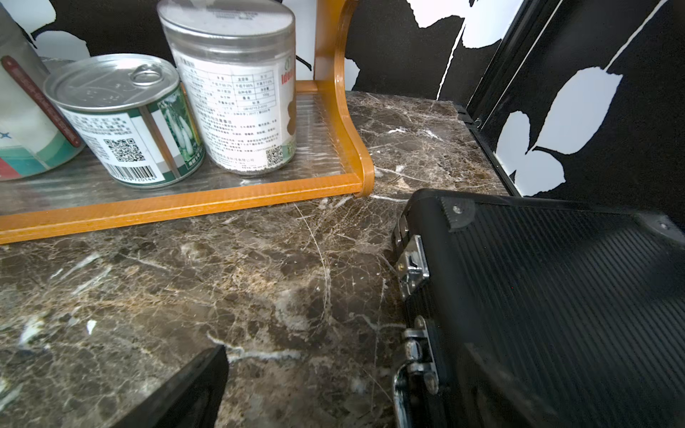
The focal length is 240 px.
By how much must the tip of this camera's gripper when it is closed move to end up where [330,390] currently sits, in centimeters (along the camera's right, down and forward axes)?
(-0.6, 4.5, 4.9)

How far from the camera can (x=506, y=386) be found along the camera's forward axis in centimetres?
7.0

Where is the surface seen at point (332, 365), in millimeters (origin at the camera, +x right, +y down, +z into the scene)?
(-4, 86, 152)

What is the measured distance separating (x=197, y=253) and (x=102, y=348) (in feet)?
0.230

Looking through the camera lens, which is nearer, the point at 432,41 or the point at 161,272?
the point at 161,272

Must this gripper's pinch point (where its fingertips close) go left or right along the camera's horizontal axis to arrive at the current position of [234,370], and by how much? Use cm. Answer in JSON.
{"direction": "left", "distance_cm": 6.4}

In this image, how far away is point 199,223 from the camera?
199 mm

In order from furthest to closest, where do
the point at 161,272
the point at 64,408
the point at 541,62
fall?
1. the point at 541,62
2. the point at 161,272
3. the point at 64,408

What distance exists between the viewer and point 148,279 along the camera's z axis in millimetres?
168

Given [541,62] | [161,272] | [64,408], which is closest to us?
[64,408]

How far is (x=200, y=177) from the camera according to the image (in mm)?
213

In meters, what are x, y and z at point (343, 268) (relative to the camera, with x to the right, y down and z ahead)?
(0.003, 0.036, 0.193)

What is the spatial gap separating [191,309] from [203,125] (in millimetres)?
127

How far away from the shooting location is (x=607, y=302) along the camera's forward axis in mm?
131

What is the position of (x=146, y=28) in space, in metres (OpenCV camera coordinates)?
(-0.257, -0.238, 0.319)

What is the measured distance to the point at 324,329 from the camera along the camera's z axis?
164 millimetres

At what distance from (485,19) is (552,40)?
0.293 feet

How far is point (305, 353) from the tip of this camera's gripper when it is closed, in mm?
69

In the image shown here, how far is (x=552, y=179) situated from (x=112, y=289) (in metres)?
0.464

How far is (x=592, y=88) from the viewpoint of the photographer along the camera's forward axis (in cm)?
27.1

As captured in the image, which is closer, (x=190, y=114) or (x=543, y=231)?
(x=543, y=231)

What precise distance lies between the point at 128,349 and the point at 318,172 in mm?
193

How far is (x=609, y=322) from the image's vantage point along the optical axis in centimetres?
12.4

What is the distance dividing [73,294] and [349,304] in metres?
0.183

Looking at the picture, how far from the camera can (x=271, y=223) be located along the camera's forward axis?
0.209 meters

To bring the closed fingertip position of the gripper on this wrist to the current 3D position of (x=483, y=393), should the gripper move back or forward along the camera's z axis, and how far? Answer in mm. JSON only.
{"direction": "back", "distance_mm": 17}
